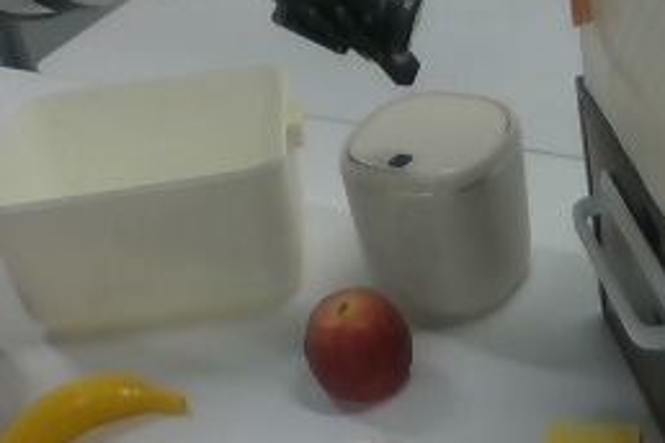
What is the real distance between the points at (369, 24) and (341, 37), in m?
0.02
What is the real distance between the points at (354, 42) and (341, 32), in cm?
1.9
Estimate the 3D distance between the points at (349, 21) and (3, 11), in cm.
23.8
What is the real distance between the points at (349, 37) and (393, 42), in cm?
3.2
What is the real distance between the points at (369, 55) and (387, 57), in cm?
1.3
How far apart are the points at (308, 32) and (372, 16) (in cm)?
6.5
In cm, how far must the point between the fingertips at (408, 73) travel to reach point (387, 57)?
3.6
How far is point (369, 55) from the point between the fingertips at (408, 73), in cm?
4.2
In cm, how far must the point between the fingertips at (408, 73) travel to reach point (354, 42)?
5.7
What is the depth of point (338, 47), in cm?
111.2
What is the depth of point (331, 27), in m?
1.08
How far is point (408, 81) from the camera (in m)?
1.13
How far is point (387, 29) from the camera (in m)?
1.10
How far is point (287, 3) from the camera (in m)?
1.03
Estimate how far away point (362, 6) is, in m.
1.05
